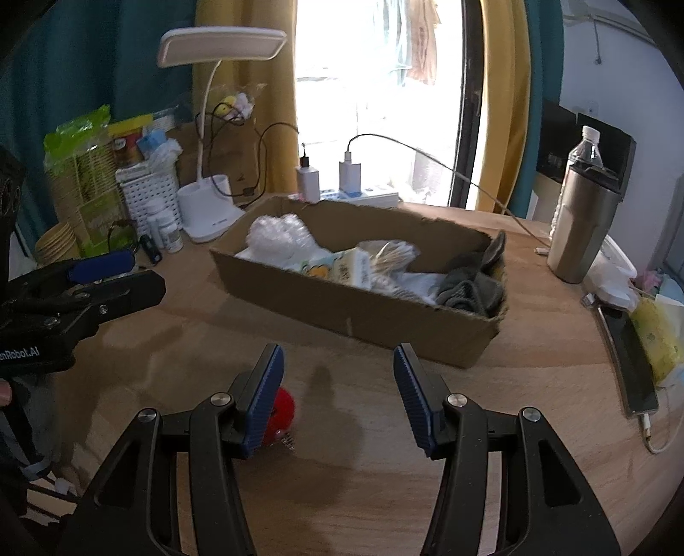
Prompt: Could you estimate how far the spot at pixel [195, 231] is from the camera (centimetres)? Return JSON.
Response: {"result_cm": 37.0}

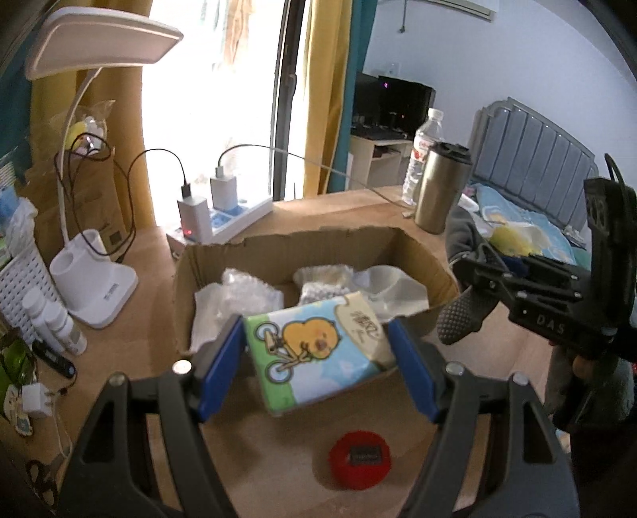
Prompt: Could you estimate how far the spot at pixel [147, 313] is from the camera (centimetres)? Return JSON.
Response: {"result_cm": 23.0}

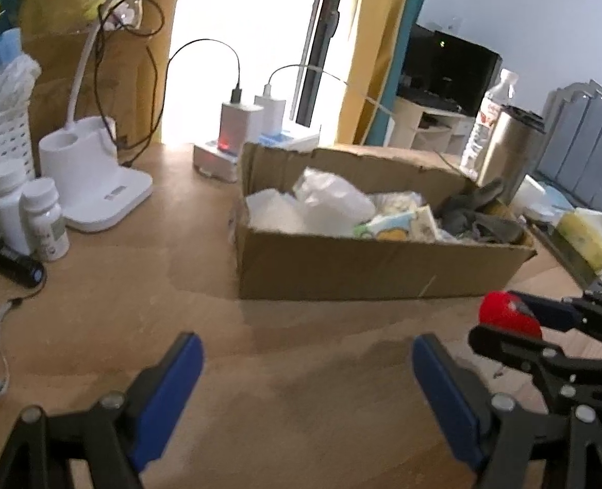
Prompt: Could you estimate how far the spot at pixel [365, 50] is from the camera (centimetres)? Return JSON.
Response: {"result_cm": 87.3}

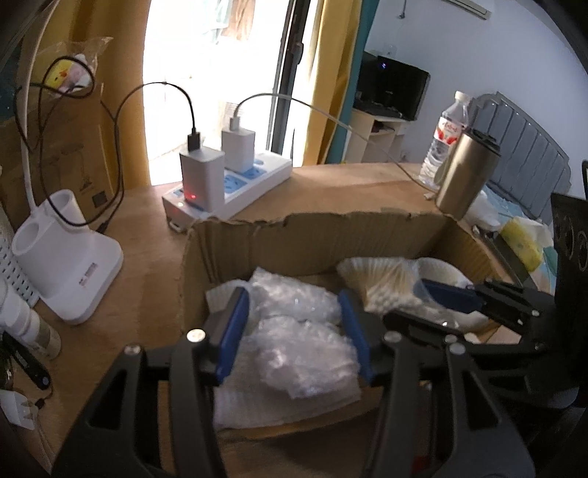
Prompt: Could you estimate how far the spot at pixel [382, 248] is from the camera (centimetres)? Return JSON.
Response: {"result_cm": 20.4}

